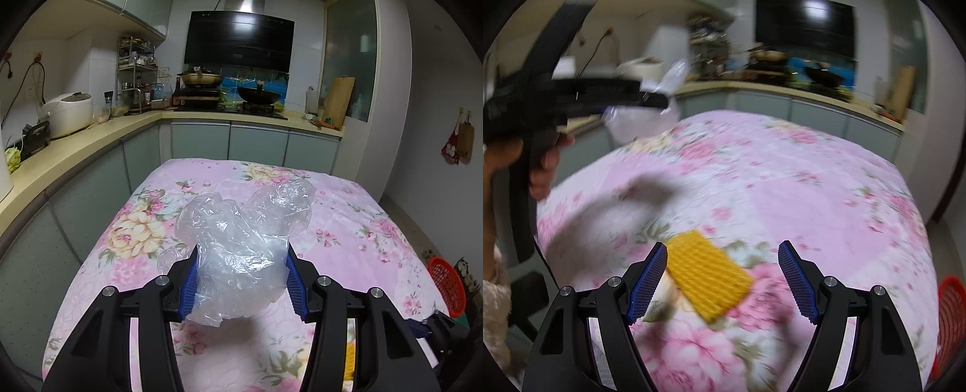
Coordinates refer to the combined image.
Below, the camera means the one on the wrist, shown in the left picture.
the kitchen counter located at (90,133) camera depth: 547 mm.
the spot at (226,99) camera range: 1431 mm.
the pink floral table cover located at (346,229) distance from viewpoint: 343 mm.
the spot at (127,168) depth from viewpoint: 698 mm.
